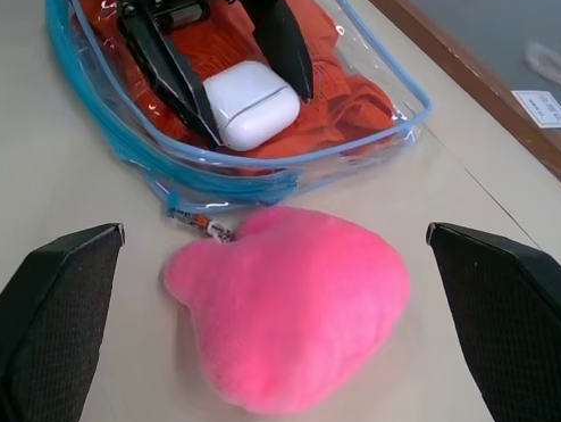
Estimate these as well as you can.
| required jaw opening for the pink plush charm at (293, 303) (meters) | 0.09 |
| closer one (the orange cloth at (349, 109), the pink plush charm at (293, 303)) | pink plush charm |
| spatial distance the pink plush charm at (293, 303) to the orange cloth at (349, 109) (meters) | 0.15 |
